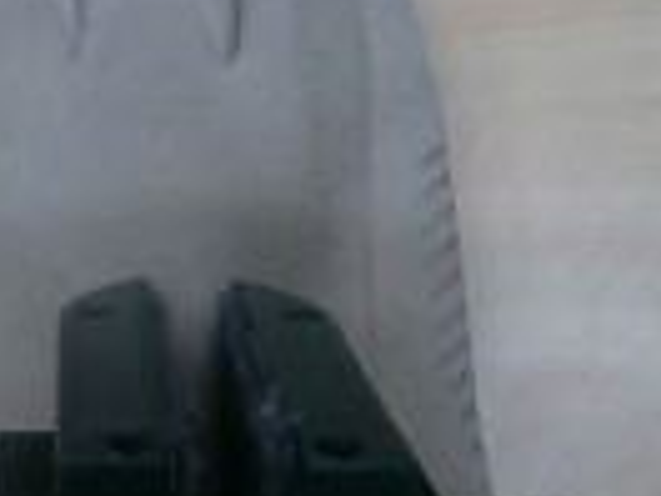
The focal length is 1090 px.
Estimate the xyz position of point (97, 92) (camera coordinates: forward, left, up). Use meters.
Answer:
(0.134, 0.029, 0.019)

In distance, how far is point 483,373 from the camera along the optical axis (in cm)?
14.8

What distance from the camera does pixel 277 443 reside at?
8.0 cm

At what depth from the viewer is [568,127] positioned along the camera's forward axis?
171 millimetres

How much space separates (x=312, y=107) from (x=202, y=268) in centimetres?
2.8

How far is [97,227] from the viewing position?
0.12 metres

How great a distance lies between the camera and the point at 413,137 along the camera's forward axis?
0.14 metres

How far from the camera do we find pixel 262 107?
0.13 meters

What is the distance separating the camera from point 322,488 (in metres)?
0.07

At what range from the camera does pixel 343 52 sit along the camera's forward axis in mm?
145

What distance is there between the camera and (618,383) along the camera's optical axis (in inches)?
5.90

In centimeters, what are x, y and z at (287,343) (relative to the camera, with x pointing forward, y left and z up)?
(9.1, 0.4, -0.8)

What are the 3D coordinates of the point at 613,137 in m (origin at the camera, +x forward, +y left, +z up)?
(0.170, -0.039, 0.015)
